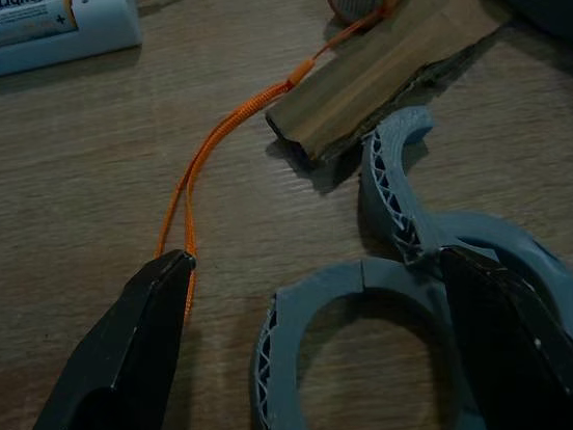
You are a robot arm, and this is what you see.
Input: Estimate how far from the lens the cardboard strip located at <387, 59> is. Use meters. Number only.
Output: 0.173
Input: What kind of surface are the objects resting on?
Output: A wood-grain surface
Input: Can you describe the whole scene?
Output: In a dimly lit view, curved blue-grey pieces with zigzag patterns along their edges lie on a wood-grain surface, near a looped orange cord and a brown piece that looks like cardboard. Part of a pale container with a label shows at the top left. Two dark gripper fingers reach in from the bottom of the picture.
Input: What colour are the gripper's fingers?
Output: The gripper's fingers are black.
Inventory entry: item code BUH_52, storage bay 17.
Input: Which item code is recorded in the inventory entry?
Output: BUH_52
